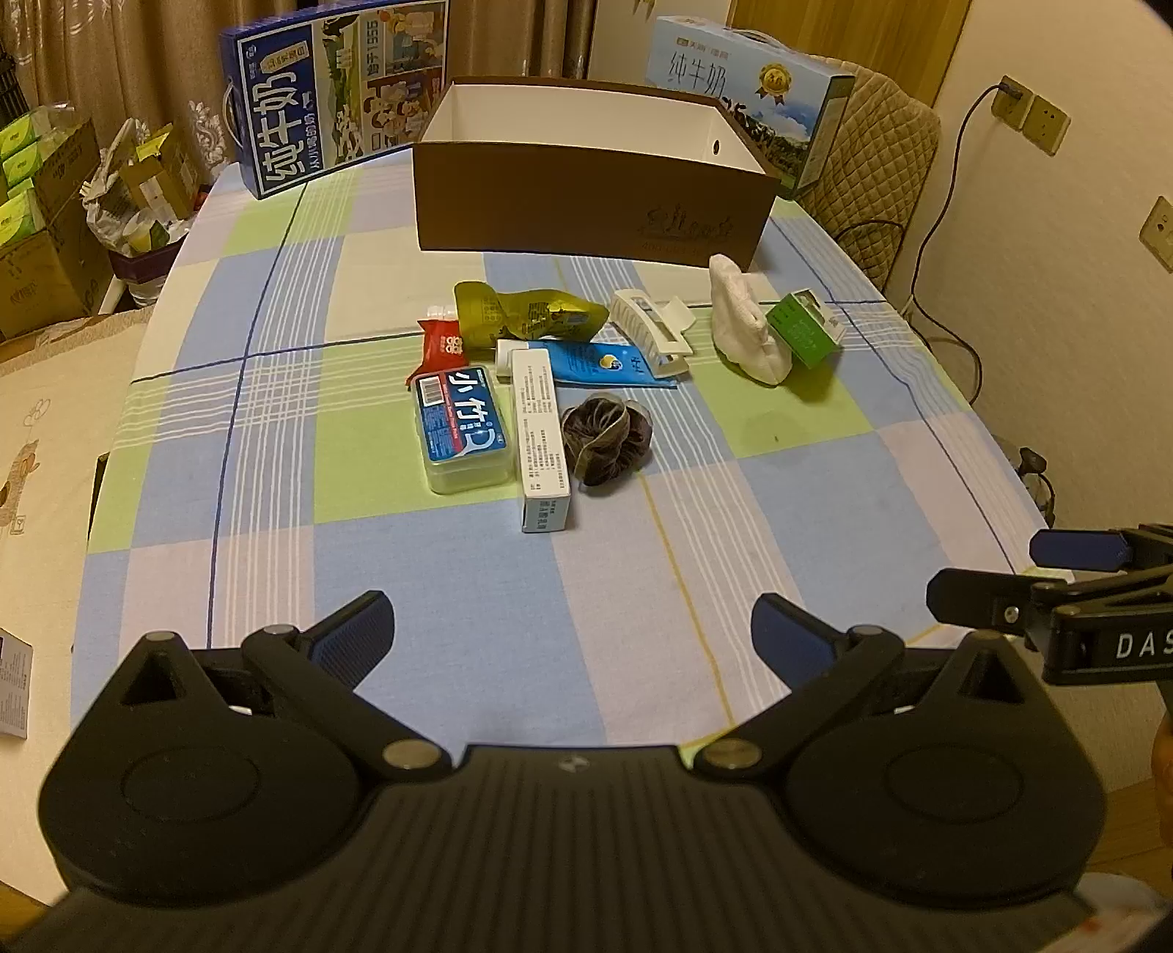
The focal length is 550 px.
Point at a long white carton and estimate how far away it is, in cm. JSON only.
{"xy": [543, 474], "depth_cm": 32.8}
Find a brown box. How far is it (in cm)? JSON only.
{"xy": [559, 166], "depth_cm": 43.9}
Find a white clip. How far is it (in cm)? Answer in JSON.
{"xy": [653, 325], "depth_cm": 42.9}
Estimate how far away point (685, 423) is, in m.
0.413
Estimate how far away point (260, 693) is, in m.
0.079
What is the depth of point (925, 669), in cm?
7.6
